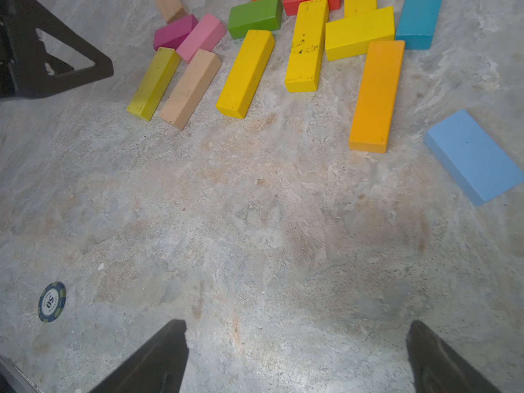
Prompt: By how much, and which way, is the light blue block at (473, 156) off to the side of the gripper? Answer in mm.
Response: Right 122mm

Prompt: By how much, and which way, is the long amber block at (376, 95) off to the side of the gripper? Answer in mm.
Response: Right 67mm

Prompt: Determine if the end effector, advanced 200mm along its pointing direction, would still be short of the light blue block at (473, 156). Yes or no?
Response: No

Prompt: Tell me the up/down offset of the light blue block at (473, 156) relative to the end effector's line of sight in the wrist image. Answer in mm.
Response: Up 38mm

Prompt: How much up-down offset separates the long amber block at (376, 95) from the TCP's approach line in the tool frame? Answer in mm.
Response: Up 70mm

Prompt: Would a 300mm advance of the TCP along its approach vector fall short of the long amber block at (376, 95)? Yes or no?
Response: No

